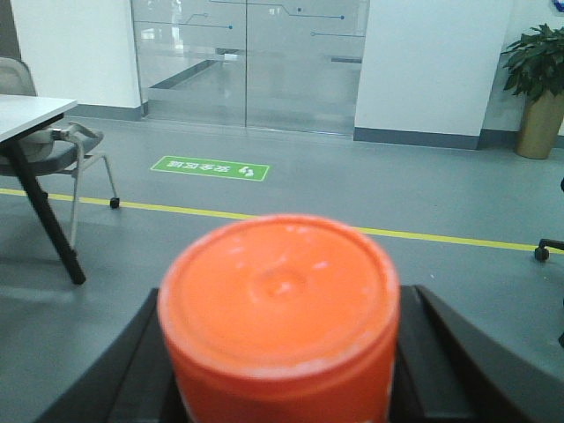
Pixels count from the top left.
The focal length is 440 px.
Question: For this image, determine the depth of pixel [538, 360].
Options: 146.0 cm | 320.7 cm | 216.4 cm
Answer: 146.0 cm

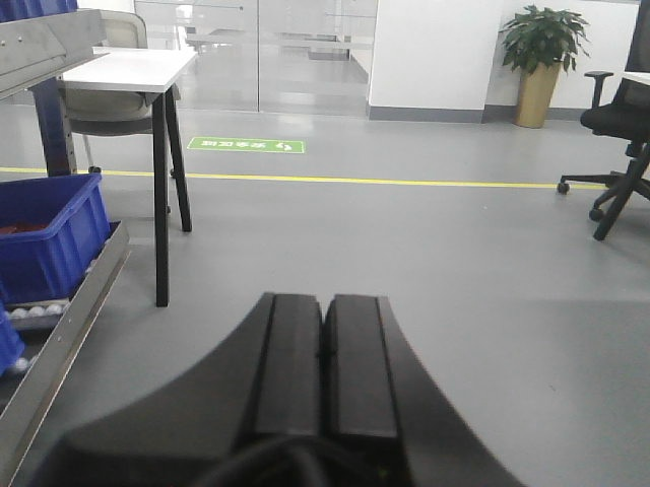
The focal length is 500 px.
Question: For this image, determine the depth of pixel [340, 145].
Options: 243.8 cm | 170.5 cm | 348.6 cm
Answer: 348.6 cm

